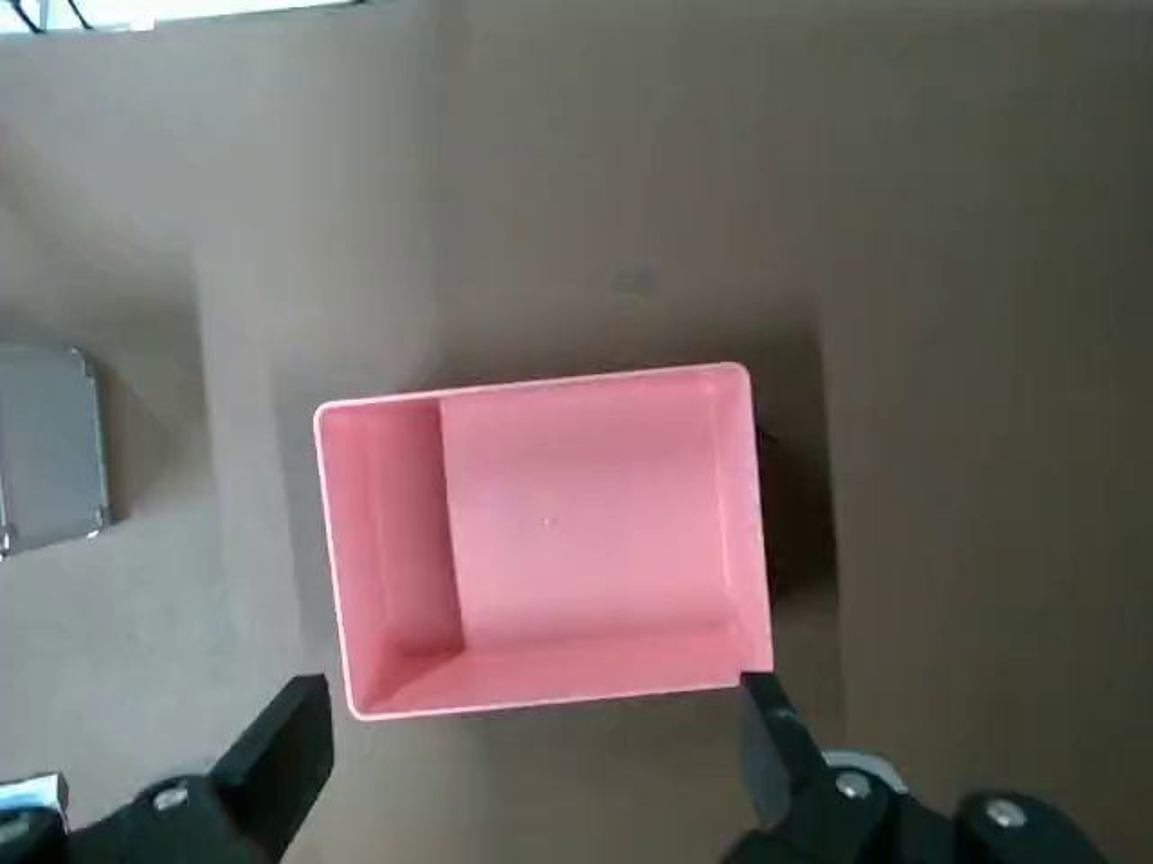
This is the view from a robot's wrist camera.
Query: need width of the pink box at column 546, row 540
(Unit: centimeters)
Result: roughly 32.0 centimeters
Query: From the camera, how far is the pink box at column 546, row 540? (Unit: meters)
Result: roughly 0.606 meters
